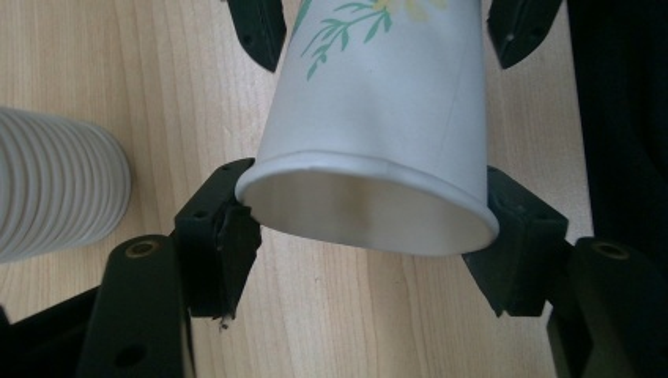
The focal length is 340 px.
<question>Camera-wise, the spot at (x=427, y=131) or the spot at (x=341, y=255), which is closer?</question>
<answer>It's the spot at (x=427, y=131).</answer>
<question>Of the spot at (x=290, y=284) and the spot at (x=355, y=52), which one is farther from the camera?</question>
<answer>That's the spot at (x=290, y=284).</answer>
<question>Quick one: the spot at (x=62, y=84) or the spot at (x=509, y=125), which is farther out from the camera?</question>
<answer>The spot at (x=62, y=84).</answer>
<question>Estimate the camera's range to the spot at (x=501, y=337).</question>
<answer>Roughly 16.6 cm from the viewpoint.</answer>
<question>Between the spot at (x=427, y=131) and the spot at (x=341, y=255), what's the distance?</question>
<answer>Roughly 12.4 cm.</answer>
